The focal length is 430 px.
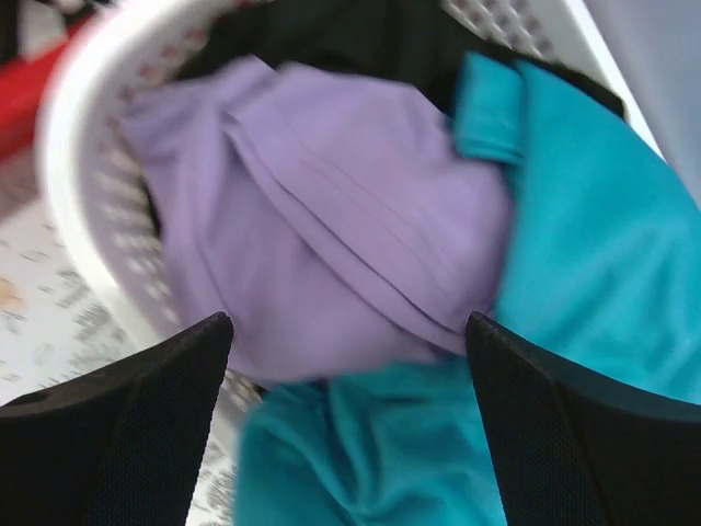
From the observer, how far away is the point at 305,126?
0.156 metres

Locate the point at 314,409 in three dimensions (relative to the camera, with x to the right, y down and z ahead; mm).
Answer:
(-14, 56, 169)

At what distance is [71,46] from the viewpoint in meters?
0.150

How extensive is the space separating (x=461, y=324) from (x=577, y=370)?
5.9 cm

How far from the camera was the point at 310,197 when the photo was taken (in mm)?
150

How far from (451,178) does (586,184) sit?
52 millimetres

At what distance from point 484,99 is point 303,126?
0.074 m

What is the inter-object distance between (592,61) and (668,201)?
0.266 feet

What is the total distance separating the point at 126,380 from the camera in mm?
87

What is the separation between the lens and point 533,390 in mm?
95

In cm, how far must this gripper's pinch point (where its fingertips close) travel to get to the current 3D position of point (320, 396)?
4.1

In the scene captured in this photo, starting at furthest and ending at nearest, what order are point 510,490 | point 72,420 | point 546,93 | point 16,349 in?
point 16,349 > point 546,93 > point 510,490 > point 72,420

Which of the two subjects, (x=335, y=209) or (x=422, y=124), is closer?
(x=335, y=209)

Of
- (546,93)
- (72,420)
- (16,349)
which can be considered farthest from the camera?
(16,349)

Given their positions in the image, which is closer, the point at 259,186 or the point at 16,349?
the point at 259,186

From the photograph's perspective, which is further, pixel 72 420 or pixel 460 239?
pixel 460 239

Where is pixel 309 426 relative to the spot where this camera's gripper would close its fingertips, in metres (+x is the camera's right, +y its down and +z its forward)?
(-0.014, 0.041, 0.013)

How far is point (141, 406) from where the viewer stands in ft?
0.288

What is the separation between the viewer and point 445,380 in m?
0.162

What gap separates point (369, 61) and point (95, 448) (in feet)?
0.553

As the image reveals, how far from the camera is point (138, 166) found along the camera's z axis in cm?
16.5

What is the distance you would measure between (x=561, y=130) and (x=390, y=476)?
0.145m

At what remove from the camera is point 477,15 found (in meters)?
0.215

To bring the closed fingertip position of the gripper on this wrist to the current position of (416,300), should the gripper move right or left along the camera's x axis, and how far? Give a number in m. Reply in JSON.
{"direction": "right", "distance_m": 0.023}

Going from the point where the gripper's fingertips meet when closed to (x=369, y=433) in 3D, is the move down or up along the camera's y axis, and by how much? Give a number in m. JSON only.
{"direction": "down", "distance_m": 0.043}

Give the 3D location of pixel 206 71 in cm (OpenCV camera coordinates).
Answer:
(-5.8, -7.9, 17.2)

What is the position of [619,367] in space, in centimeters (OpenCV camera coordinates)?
(10.2, 3.8, 16.2)
